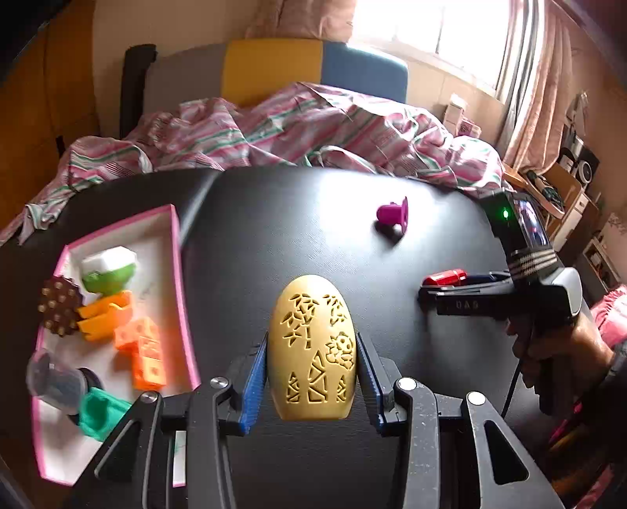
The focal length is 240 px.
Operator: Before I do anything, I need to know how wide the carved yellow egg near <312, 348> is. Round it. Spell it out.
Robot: four centimetres
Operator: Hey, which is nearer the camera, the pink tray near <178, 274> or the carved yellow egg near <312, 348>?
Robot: the carved yellow egg
